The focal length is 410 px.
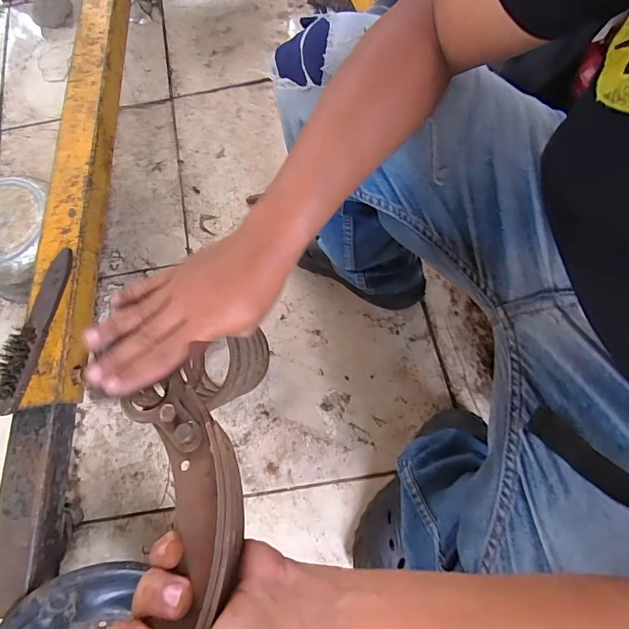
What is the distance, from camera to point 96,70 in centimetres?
62.3

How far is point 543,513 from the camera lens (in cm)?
32.8

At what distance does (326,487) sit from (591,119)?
583 mm

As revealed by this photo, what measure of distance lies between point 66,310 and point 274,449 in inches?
15.38

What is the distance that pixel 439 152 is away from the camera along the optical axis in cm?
36.9

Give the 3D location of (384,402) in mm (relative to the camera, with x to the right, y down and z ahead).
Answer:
(106, 135, 724)

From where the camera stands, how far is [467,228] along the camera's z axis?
39.0 cm

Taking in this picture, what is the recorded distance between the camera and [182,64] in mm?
829

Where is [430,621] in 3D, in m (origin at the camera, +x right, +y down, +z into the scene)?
(0.052, 0.143, 0.233)

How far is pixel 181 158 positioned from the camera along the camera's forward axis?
79.3 cm

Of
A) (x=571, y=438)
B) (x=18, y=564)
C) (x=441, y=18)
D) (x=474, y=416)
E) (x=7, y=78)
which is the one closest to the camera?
(x=441, y=18)

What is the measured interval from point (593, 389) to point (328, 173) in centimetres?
26.1

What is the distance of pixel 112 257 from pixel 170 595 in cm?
65.7

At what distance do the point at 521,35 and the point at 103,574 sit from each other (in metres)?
0.660

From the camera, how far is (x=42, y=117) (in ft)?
2.562

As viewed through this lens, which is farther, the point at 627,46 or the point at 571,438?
the point at 571,438

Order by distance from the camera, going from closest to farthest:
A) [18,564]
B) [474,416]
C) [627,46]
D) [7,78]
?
[627,46]
[18,564]
[474,416]
[7,78]

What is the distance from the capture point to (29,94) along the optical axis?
30.67 inches

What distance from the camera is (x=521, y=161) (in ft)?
1.239

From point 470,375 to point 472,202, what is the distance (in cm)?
42.1

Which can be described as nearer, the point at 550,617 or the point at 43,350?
the point at 550,617

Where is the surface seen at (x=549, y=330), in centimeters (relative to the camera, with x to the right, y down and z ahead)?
(18.8, 0.7, 37.5)

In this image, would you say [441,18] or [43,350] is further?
[43,350]
